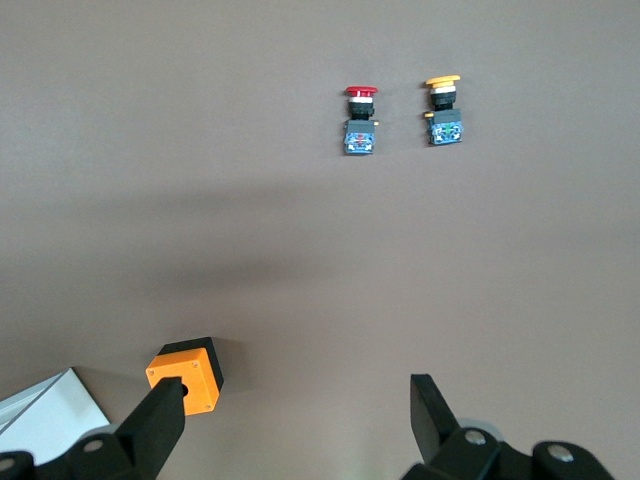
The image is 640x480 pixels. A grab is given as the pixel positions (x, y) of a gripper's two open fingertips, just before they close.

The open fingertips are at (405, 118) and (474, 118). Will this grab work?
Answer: Yes

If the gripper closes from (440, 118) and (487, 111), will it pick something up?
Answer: No

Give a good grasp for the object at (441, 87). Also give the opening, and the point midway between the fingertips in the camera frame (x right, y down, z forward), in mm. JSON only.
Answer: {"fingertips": [[415, 115], [462, 108]], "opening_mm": 58, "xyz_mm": [143, -158, 472]}

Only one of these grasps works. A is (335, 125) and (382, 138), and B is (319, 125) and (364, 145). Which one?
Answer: A

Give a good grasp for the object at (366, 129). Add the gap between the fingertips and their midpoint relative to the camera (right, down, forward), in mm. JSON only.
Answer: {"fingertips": [[336, 121], [385, 122]], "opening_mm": 59, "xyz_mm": [47, -147, 474]}

